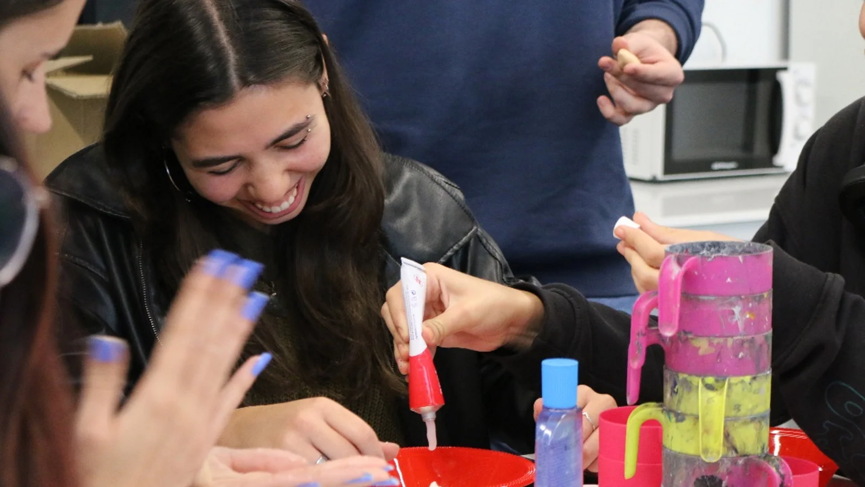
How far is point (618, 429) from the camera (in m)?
2.128
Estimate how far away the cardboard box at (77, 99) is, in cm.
269.4
